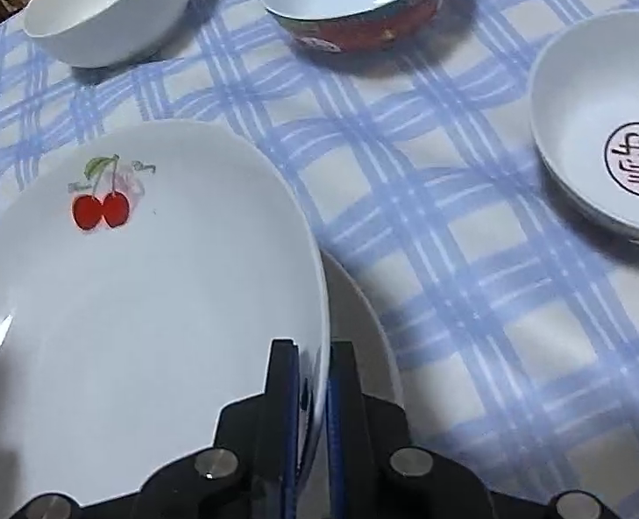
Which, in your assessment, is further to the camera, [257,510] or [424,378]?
[424,378]

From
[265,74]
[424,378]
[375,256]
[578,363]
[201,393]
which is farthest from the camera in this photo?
[265,74]

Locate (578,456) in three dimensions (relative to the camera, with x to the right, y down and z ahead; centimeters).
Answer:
(9.9, 7.7, 18.2)

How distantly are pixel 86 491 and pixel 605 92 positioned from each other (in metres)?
0.271

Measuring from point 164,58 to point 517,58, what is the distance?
232 millimetres

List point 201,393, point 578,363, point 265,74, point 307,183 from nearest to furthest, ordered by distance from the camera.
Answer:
point 201,393
point 578,363
point 307,183
point 265,74

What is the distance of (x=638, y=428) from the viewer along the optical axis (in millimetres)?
174

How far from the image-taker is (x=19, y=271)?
197 mm

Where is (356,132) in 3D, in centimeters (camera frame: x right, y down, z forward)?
(1.8, -6.2, 26.1)

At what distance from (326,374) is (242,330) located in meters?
0.050

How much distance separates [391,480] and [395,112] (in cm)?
22.0

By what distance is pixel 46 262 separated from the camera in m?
0.198

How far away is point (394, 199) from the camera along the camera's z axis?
23.4 centimetres

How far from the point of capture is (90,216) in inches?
7.77

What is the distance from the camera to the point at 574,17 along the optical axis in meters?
0.263

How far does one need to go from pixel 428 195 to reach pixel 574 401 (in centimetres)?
10.6

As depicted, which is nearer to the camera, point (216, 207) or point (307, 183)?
point (216, 207)

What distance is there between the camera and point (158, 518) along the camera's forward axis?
0.066 meters

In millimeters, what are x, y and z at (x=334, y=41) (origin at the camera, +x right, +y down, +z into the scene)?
(8, -109, 257)

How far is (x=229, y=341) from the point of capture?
157 millimetres

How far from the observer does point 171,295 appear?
17.3 cm

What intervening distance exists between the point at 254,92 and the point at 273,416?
23.7 cm

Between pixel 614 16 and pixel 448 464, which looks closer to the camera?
pixel 448 464
